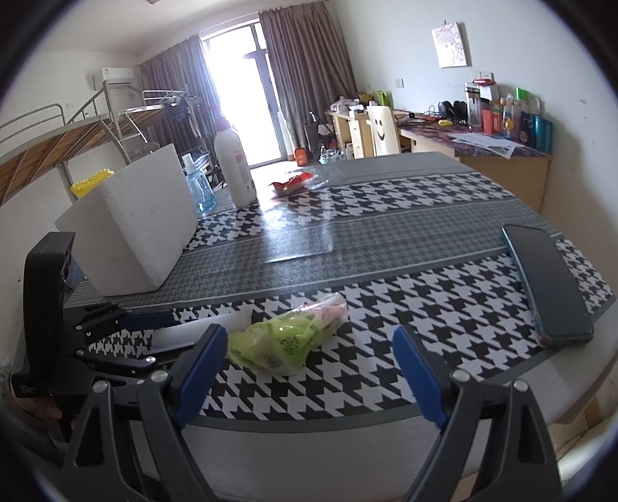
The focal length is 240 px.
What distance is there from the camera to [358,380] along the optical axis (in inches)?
5.43

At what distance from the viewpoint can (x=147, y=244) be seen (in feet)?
0.802

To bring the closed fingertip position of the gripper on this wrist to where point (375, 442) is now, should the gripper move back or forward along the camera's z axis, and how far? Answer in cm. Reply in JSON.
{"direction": "back", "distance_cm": 2.6}

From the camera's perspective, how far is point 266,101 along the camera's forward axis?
9.997ft

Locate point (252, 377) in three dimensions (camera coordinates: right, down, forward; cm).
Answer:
(-4.1, 8.2, 15.4)

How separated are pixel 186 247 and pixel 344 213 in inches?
9.76

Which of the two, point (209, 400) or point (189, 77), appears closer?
point (209, 400)

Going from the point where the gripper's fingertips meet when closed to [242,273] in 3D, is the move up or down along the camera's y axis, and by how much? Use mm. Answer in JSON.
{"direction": "up", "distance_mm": 25}

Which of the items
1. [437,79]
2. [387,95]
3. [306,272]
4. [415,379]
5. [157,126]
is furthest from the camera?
[157,126]

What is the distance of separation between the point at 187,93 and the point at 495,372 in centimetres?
412.7

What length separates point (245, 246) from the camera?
300 millimetres

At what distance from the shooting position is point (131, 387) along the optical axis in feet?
0.193

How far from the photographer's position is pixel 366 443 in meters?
0.104

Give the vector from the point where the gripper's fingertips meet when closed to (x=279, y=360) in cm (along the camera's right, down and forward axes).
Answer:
(-2.0, 2.3, 0.8)

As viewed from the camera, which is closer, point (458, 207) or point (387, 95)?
point (458, 207)

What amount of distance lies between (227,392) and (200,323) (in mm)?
71

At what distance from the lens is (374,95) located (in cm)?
228.4

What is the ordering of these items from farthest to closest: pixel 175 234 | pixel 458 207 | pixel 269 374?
pixel 175 234 → pixel 458 207 → pixel 269 374

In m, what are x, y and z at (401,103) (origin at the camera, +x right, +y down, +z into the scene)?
(0.851, -1.475, 1.705)

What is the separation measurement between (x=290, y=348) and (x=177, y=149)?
4213 mm

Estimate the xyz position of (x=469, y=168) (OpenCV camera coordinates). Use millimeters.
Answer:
(333, -198, 382)

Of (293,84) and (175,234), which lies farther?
(293,84)

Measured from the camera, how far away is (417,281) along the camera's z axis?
193 millimetres

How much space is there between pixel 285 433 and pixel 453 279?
0.596ft

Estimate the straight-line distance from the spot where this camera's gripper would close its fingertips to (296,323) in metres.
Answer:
0.018

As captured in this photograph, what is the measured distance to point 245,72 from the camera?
269.9 centimetres

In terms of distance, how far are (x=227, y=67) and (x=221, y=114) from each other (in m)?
3.807
